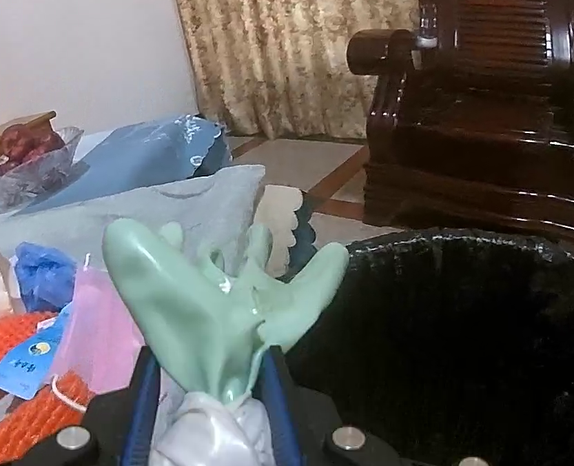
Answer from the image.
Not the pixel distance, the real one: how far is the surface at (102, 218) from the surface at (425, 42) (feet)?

4.8 ft

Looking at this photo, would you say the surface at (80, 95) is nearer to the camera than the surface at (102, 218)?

No

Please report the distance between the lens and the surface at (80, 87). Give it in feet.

6.3 ft

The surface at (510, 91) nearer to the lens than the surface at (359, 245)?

No

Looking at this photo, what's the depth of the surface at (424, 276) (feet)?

1.2 ft

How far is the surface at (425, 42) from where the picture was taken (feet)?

4.9 ft

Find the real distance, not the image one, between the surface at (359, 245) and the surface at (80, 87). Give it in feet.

6.8 ft

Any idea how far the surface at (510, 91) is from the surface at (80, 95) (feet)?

6.6 ft

